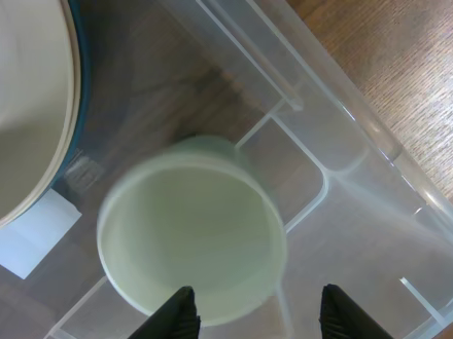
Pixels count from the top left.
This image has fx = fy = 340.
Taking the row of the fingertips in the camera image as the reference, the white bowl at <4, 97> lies above it.
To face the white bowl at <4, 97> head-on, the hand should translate 16 centimeters to the left and 3 centimeters up.
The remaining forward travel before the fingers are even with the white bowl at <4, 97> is 14 centimeters.
